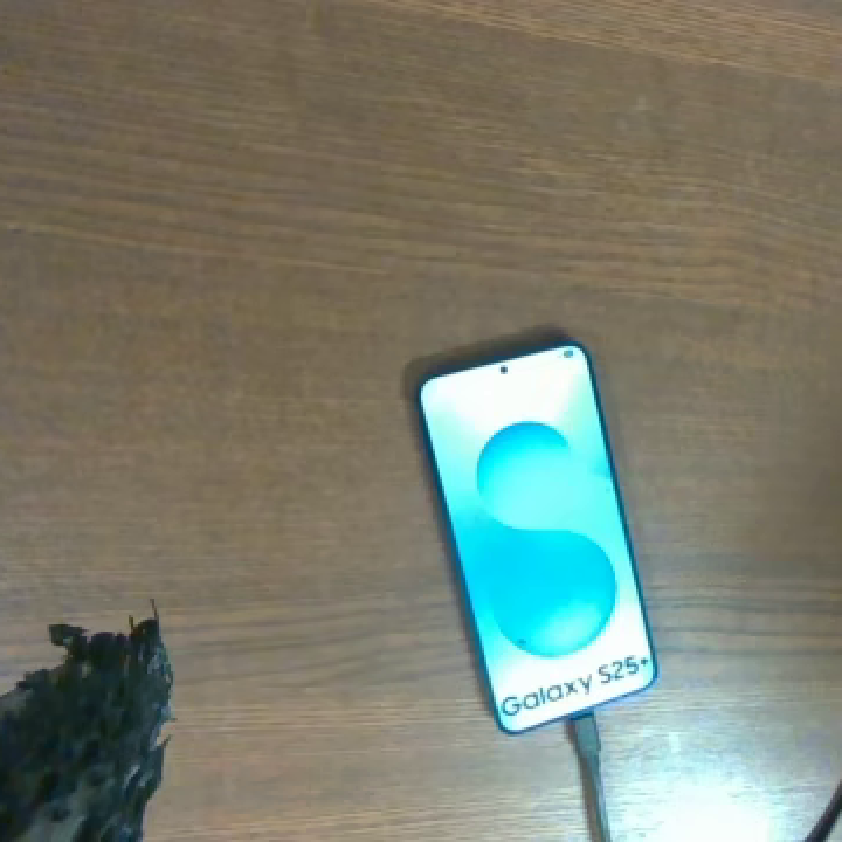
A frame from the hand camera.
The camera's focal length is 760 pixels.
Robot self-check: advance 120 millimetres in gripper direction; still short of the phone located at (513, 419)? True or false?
true
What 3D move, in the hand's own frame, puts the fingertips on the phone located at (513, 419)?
8 millimetres left, 66 millimetres down, 213 millimetres forward
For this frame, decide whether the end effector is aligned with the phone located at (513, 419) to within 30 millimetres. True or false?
false
